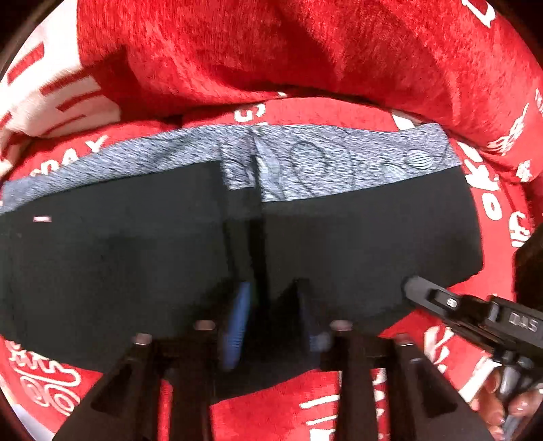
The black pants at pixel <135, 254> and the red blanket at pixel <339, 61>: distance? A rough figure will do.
roughly 244 millimetres

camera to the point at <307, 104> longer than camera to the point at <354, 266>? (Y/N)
Y

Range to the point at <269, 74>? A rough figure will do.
roughly 160 millimetres

